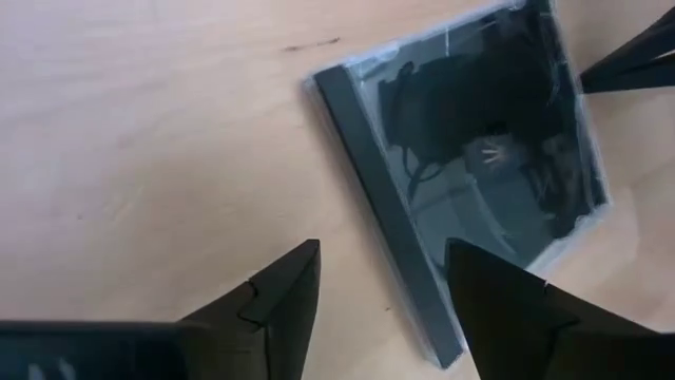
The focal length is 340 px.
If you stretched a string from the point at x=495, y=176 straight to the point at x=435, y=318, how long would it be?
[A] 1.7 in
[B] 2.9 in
B
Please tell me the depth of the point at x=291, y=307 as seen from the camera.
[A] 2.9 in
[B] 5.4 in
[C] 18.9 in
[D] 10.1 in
A
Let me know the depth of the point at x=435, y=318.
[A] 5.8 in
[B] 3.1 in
A
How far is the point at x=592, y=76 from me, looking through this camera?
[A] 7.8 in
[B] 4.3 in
A
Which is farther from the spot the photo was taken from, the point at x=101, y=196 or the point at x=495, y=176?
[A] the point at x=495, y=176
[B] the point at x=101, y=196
A
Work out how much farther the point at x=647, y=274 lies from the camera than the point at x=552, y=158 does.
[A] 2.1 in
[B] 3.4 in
A
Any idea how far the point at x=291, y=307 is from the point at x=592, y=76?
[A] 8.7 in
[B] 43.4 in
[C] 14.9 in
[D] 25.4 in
A
